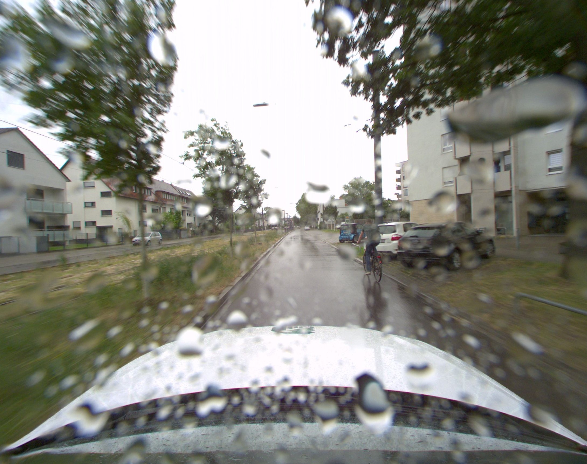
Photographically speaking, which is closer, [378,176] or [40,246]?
[378,176]

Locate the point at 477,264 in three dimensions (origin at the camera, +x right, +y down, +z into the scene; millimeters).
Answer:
(5727, 1005, 8277)

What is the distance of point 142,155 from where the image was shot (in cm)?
424

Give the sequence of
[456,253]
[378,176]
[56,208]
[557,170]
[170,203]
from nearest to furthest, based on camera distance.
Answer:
[456,253] < [378,176] < [557,170] < [56,208] < [170,203]

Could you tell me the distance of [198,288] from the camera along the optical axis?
5212mm

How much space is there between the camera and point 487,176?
60.3ft

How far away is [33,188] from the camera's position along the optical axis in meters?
25.8

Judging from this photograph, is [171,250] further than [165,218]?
No

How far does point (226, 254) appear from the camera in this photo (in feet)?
39.3

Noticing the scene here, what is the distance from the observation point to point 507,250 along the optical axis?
10704mm

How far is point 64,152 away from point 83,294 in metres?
3.33

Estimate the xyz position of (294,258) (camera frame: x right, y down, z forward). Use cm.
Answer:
(4, 118, 1198)

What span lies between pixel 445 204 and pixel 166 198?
1867 inches

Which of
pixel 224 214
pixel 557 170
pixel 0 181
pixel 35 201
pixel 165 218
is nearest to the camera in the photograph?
pixel 557 170

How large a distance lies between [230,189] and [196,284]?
5.69m

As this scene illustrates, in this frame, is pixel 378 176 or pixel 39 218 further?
pixel 39 218

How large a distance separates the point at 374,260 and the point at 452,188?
17.3m

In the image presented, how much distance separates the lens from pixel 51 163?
26376 millimetres

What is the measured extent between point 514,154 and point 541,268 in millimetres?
14830

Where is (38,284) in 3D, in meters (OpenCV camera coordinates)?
(-7.90, 1.59, 7.97)

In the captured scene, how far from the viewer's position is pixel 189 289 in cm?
522

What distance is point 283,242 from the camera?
2299cm

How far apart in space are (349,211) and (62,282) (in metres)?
75.5
